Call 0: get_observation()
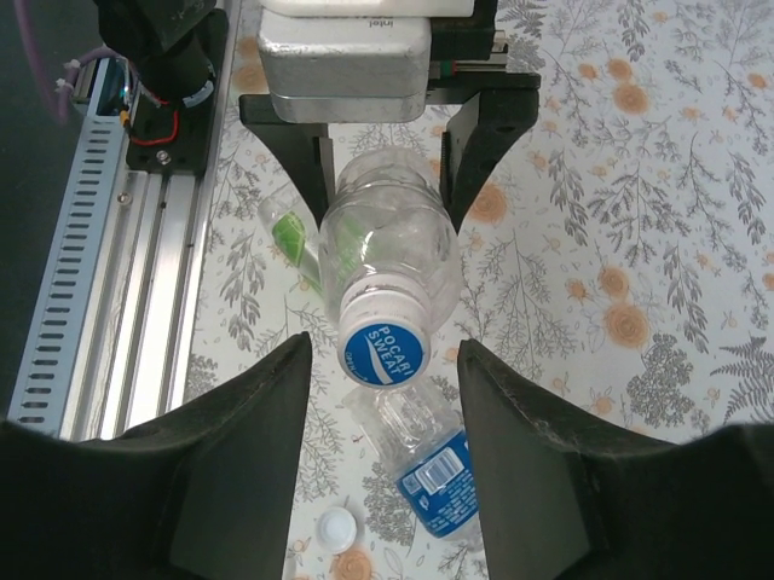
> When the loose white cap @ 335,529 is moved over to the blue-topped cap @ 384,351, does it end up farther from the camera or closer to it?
Closer.
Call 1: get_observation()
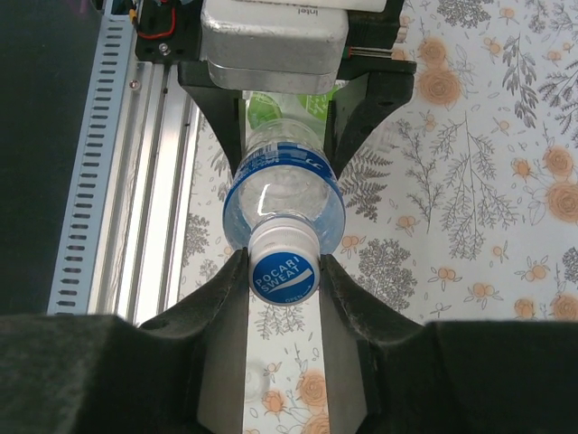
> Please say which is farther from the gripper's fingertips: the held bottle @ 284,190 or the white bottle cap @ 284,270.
The held bottle.
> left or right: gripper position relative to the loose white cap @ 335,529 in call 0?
Right.
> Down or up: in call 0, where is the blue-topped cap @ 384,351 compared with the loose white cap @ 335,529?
Up.
